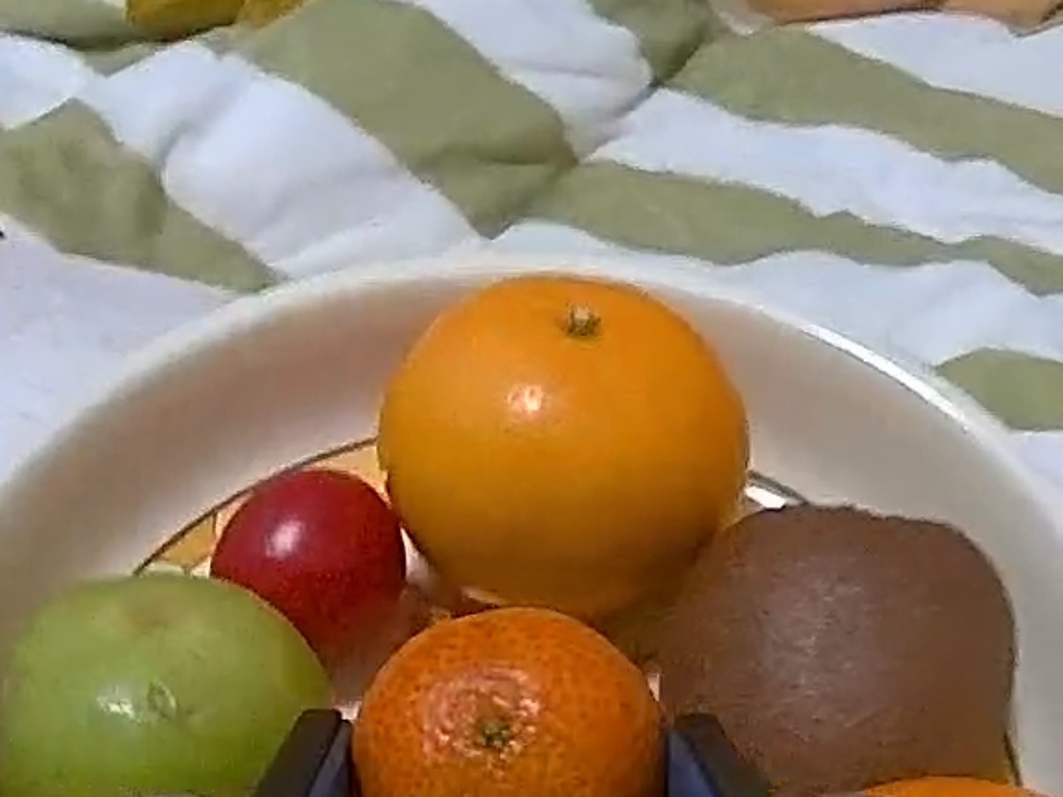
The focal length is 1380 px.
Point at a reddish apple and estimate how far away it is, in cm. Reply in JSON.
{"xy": [320, 545], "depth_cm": 21.2}
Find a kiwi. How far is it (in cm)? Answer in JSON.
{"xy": [844, 646], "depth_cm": 18.5}
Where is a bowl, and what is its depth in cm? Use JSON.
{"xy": [279, 379], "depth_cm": 24.5}
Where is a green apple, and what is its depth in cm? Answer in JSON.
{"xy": [157, 679], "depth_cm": 17.3}
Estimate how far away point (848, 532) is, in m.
0.20
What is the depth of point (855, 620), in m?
0.19
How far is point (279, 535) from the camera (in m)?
0.21
